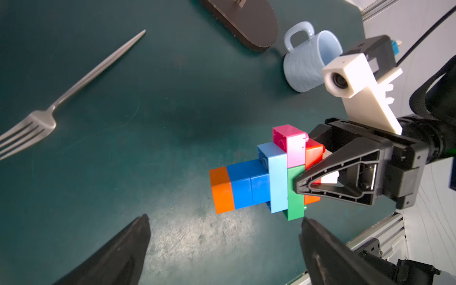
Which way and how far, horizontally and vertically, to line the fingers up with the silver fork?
Shift 0.220 m to the left and 0.016 m up.
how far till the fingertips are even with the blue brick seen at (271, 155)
I'd say 0.078 m.
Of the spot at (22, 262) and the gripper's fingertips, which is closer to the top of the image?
The gripper's fingertips are closer to the top edge than the spot at (22, 262).
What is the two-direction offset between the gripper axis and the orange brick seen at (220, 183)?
In the tool frame, pointing the fingers straight at the orange brick seen at (220, 183) calls for a shift of 0.005 m to the left and 0.022 m down.
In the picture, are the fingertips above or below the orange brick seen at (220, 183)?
The fingertips appear below the orange brick seen at (220, 183) in the picture.
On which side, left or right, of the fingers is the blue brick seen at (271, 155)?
Looks like right.
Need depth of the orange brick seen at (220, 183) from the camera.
Around 0.161 m.
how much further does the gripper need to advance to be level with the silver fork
Around 0.110 m to go.
